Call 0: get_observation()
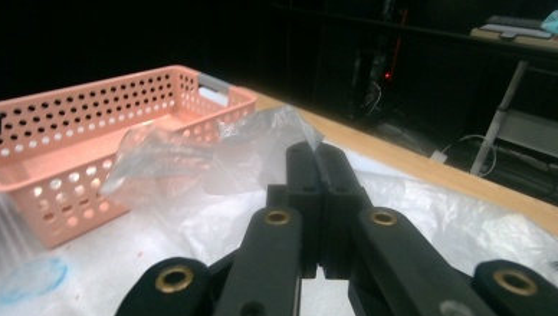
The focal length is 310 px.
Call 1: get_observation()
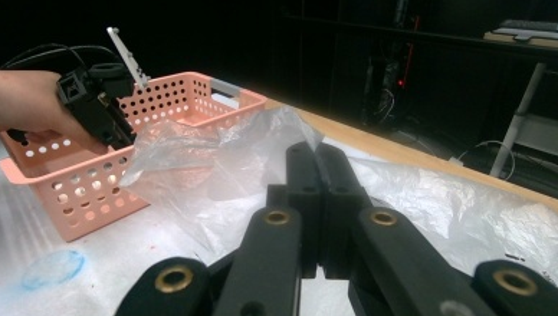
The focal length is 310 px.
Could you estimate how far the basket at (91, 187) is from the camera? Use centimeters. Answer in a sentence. The basket at (91, 187) has a depth from the camera of 30.9 centimeters.
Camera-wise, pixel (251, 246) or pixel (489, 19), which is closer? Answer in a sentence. Of the two, pixel (251, 246) and pixel (489, 19), the one nearest the camera is pixel (251, 246).
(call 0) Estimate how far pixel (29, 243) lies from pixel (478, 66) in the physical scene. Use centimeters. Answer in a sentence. Pixel (29, 243) lies at a distance from pixel (478, 66) of about 179.2 centimeters.
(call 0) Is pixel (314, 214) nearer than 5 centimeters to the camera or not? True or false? false
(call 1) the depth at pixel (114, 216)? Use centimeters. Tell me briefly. The depth of pixel (114, 216) is 33.9 centimeters.
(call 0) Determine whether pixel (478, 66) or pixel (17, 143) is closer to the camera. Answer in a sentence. Weighing pixel (478, 66) against pixel (17, 143) for camera distance, the nearer is pixel (17, 143).
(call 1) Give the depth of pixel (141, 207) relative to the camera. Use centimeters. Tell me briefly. Pixel (141, 207) lies at roughly 35.8 centimeters from the camera.
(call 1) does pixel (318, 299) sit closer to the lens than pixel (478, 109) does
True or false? true
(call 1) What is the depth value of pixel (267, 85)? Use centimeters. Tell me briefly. The image puts pixel (267, 85) at a depth of 161.3 centimeters.
